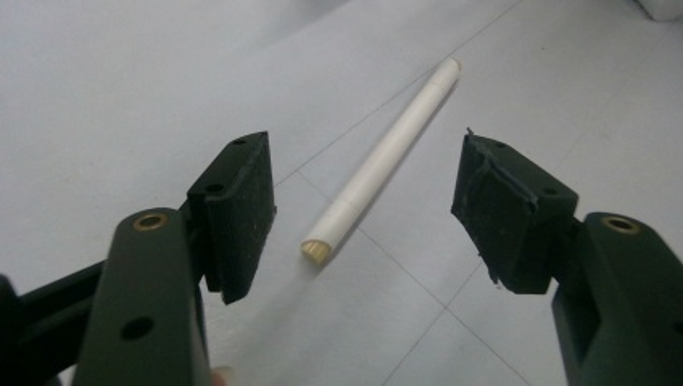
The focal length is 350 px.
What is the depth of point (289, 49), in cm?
21.7
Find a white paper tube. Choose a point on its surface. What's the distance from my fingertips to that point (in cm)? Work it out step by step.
Where the fingertips would meet: at (356, 178), depth ≈ 10.8 cm
White paper tube: at (335, 222), depth ≈ 14.8 cm
Ahead = object depth - fingertip depth = 14.8 - 10.8 = 4.0 cm
Right of the fingertips ≈ -0.7 cm
Down from the fingertips ≈ 1.7 cm
Straight-line distance = √(ahead² + right² + down²) = √(4.0² + (-0.7)² + 1.7²) = 4.4 cm
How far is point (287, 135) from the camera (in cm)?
18.3
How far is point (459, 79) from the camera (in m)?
0.213
